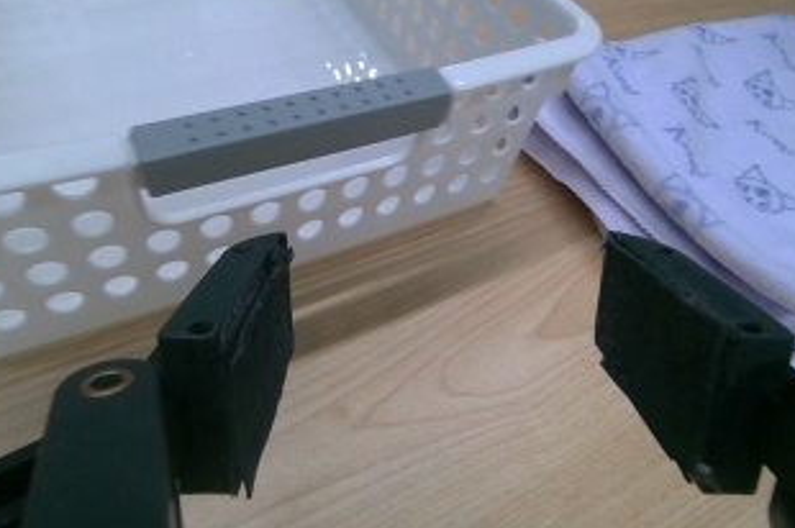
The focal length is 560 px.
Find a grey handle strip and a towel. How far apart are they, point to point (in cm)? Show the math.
Grey handle strip: at (216, 144), depth ≈ 12.1 cm
Towel: at (747, 147), depth ≈ 24.8 cm
Offset across the image ≈ 20.0 cm
Depth offset = 24.8 - 12.1 = 12.7 cm
Total distance = sqrt(offset across the image^2 + depth offset^2) = sqrt(20.0^2 + 12.7^2) = 23.7 cm
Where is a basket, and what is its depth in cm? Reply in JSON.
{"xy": [52, 190], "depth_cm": 12.4}
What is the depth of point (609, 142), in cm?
22.6
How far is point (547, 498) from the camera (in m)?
0.165
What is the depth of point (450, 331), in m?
0.196
